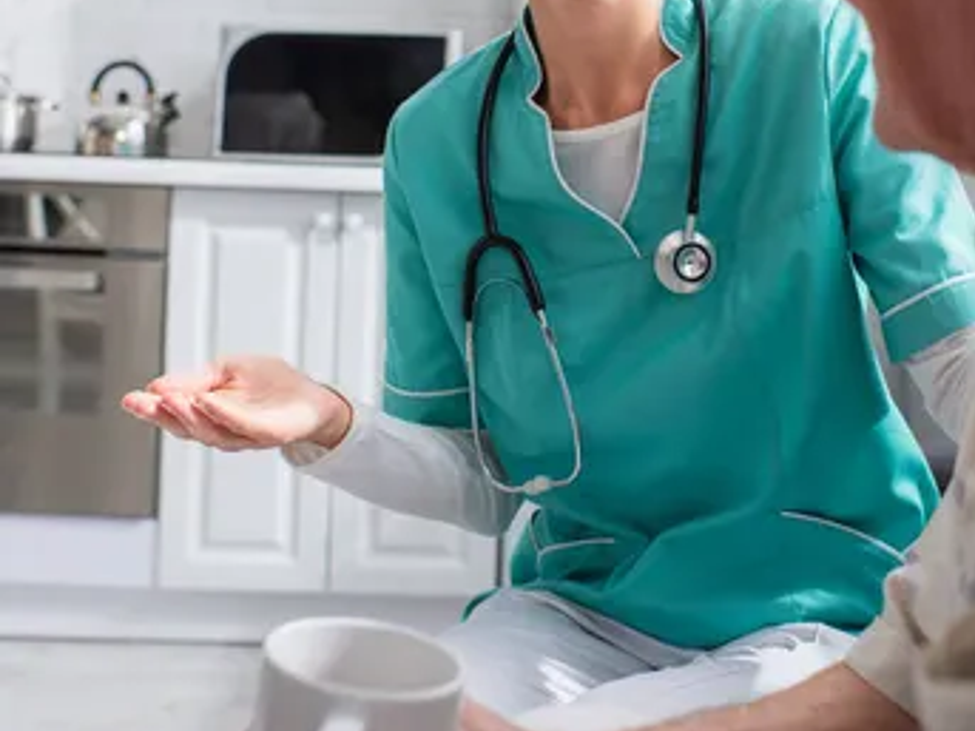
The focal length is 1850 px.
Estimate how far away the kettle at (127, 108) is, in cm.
381.2
